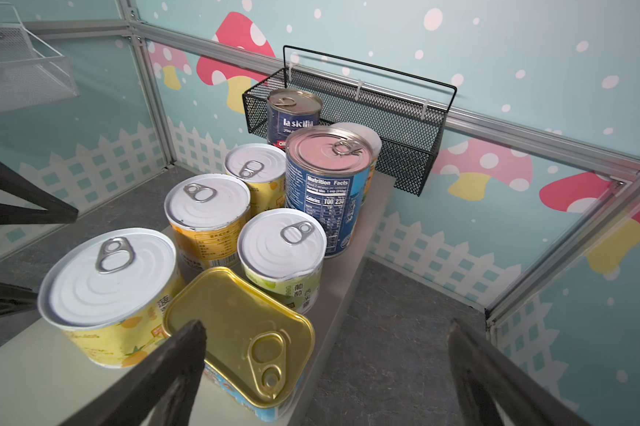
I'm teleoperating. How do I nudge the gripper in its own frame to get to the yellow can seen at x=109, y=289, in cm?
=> left by 14.1, down by 3.7, forward by 6.0
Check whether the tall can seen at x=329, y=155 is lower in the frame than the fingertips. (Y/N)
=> N.
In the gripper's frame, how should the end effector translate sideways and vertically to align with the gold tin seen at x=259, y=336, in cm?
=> left by 4.2, down by 6.2
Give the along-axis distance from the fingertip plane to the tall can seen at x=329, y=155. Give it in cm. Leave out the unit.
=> 16.3
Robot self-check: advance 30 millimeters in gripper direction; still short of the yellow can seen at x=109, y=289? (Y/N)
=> Y.
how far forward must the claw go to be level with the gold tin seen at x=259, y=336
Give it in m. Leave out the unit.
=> 0.045
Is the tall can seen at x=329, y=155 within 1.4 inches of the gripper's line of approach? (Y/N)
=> Y.
